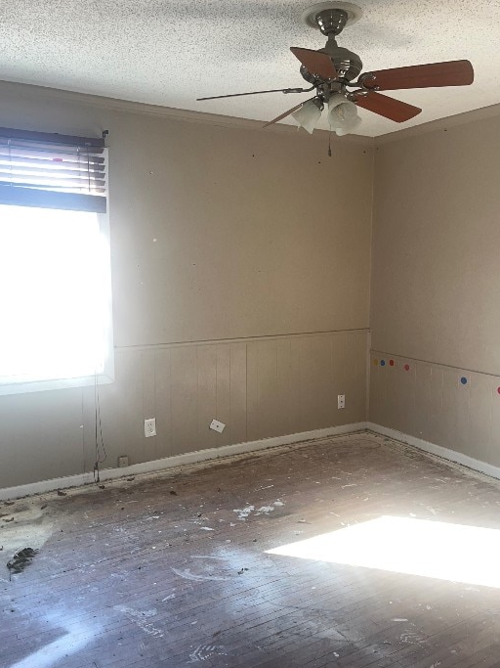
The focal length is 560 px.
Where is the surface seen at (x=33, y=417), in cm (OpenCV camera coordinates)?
(-139, 53, 361)

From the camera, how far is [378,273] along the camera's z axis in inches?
195

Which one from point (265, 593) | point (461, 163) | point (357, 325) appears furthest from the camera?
point (357, 325)

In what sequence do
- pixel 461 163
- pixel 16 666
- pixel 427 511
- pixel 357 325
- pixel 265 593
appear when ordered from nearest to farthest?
pixel 16 666 → pixel 265 593 → pixel 427 511 → pixel 461 163 → pixel 357 325

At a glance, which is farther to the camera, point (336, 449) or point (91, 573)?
point (336, 449)

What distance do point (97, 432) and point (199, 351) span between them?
93 centimetres

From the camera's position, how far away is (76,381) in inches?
147

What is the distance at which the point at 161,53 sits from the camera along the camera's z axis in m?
2.91

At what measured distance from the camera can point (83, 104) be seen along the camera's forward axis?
3.62m

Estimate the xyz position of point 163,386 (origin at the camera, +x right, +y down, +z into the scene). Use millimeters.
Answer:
(-626, 382, 4084)

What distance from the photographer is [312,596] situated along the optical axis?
8.45ft

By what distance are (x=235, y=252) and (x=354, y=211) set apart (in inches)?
48.5

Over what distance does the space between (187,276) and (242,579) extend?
2.17 meters

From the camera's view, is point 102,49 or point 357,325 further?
point 357,325

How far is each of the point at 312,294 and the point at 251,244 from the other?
0.72m

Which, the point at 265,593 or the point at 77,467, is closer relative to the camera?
the point at 265,593

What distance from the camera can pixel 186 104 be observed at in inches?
151

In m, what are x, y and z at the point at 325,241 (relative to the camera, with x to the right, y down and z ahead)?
(0.64, -0.78, 4.74)

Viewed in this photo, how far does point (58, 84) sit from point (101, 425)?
220 centimetres

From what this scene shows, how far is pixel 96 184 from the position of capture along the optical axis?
368 centimetres

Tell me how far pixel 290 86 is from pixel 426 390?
252 centimetres

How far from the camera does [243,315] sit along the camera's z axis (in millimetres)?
4393

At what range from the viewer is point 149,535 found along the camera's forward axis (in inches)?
123
